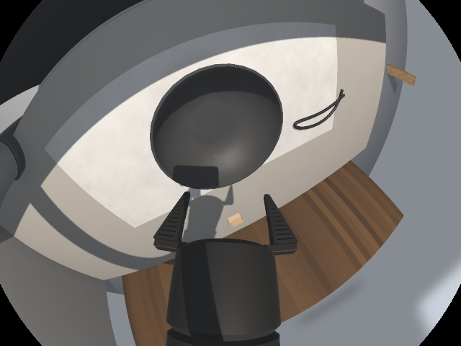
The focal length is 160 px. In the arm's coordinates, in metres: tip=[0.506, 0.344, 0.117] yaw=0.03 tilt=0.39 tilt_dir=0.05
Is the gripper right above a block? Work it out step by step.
Block: at (235, 220)
Spot straight below the gripper: (198, 134)
Gap right in the image ~ 0.071 m
Gap up in the image ~ -0.250 m
Image right, in the arm's axes = (cos(yaw), sin(yaw)) = (cos(0.03), sin(0.03)) = (1.000, 0.030)
Image up, in the arm's axes = (-sin(yaw), cos(yaw)) = (-0.030, 1.000)
Move = gap right * image right + gap up * image up = 0.071 * (1.000, 0.030) + (-0.250) * (-0.030, 1.000) = (0.078, -0.248) m
Target = tip + move = (0.506, 0.344) + (0.078, -0.248) = (0.584, 0.096) m
Length of the move = sqrt(0.078**2 + (-0.248)**2) = 0.260 m
Lined up (within 0.02 m)? 0.260 >= 0.02, so no
